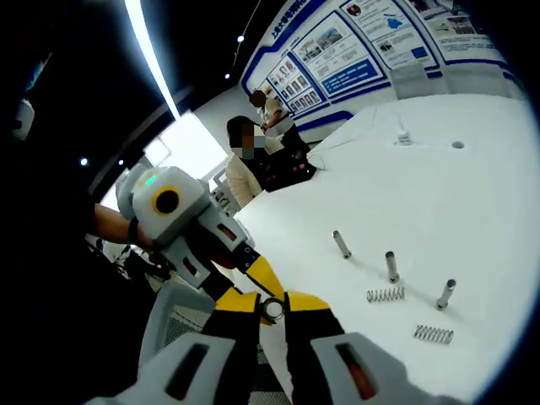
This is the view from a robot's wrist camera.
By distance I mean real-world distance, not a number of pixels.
The estimated distance from the spot at column 247, row 290 to the spot at column 264, row 256 is 9.7 centimeters.
From the spot at column 143, row 148 to the spot at column 337, row 206 it is 487.3 centimeters.
The estimated depth of the spot at column 215, row 270 from the camera is 15.3 centimeters.
The photo places the spot at column 143, row 148 at a depth of 344.1 centimeters.
The estimated depth of the spot at column 247, row 290 from the camera is 34.9 centimeters.
